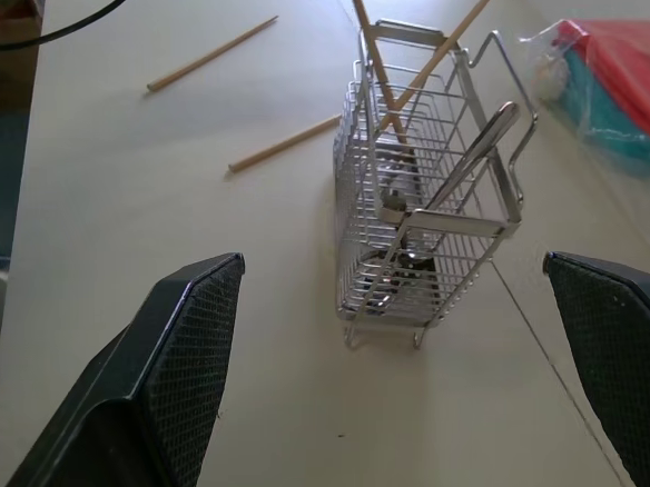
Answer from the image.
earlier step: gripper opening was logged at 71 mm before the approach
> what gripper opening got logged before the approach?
71 mm
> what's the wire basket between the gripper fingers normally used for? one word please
storage
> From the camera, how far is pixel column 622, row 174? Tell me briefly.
Depth: 509 millimeters.
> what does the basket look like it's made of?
shiny metal wire
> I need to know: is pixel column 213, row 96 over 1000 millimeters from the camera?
no
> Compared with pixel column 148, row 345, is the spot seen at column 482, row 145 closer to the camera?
no
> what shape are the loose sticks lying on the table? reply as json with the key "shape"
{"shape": "long thin rod"}
